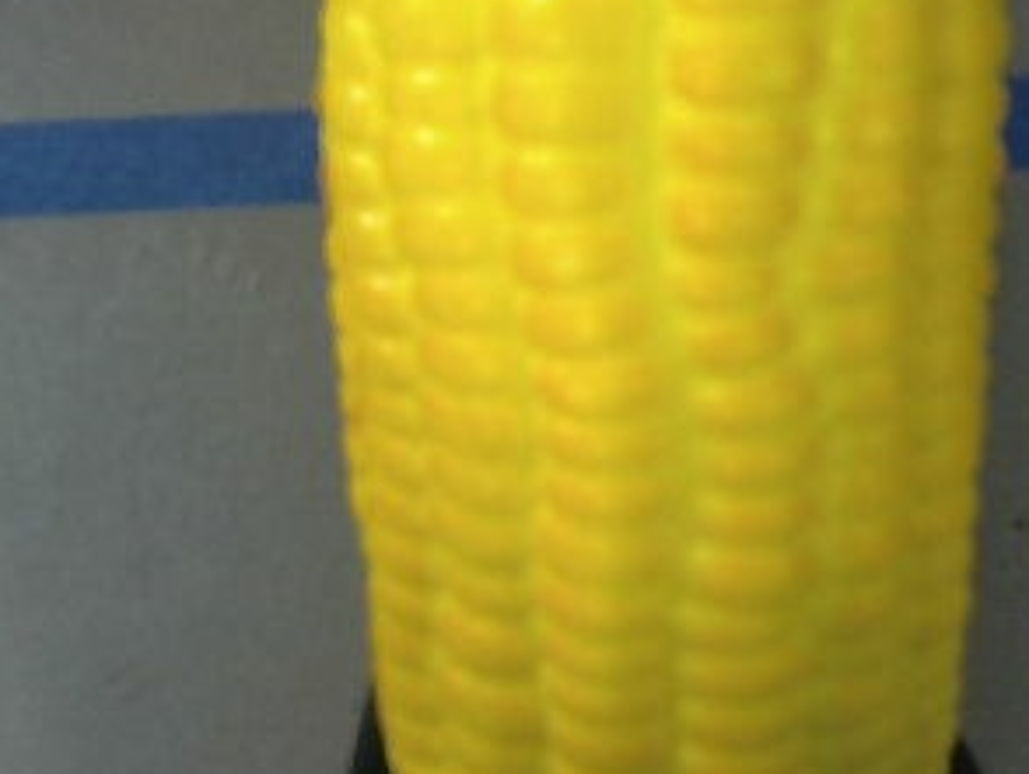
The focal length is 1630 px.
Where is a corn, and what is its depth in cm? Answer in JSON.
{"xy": [659, 390], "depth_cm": 9.9}
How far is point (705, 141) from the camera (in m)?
0.094
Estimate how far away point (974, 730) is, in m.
0.188
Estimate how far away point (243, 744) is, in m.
0.186
